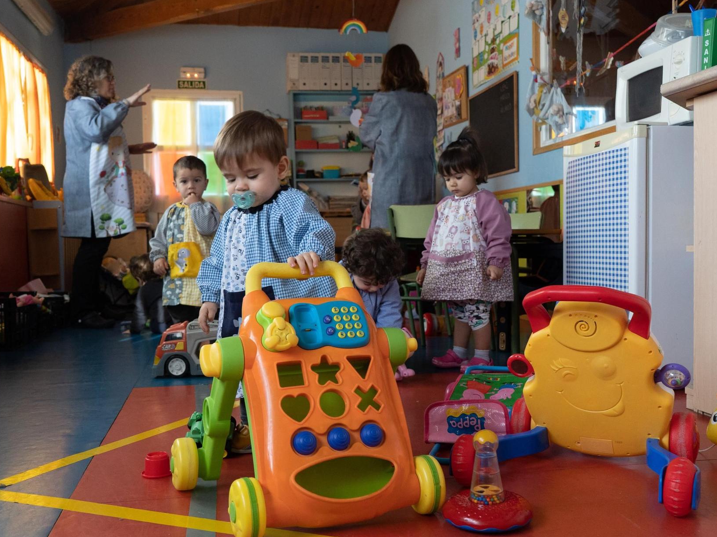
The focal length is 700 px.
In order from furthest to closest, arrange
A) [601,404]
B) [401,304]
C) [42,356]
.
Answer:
[42,356]
[401,304]
[601,404]

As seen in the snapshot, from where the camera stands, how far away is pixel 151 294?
4375 mm

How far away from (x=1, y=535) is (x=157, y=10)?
705 cm

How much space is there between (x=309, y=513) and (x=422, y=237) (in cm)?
245

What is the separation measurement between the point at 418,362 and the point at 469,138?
3.37ft

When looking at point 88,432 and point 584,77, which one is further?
point 584,77

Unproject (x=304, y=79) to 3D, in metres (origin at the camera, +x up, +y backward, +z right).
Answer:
(2.22, -8.27, -0.63)

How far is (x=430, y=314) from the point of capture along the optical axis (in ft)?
13.7

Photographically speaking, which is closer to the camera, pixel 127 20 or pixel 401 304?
pixel 401 304

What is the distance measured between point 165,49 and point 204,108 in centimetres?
80

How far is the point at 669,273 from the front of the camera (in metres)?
2.44

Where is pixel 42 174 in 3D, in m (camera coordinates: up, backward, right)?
(0.78, -5.89, -2.62)

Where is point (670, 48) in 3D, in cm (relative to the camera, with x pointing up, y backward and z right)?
(82, -261, 117)

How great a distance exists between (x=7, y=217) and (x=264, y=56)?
4.49 metres

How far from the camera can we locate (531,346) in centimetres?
169

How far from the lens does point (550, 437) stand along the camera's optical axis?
1.73 meters

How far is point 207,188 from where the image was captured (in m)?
8.54

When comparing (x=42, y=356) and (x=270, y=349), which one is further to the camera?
(x=42, y=356)

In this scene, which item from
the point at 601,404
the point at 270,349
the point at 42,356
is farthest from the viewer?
the point at 42,356

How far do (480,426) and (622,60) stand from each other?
2.41 meters

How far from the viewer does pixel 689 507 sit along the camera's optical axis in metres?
1.32

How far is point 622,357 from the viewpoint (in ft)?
5.24

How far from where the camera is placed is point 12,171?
5.04 m
